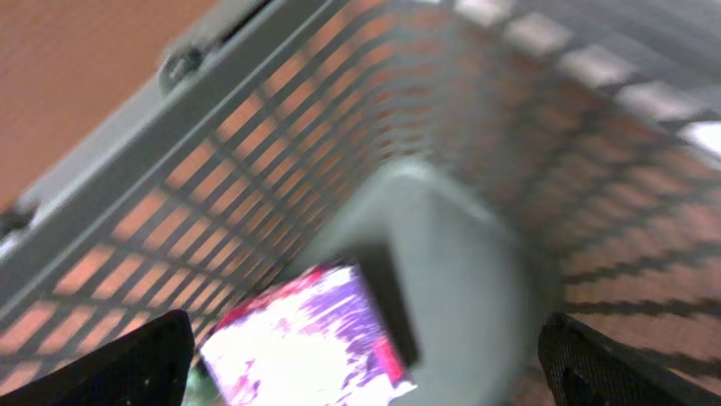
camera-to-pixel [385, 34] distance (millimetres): 242
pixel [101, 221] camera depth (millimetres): 169
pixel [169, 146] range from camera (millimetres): 173
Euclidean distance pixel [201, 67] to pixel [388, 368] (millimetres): 237
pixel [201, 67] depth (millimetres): 162
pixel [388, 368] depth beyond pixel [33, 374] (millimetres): 85
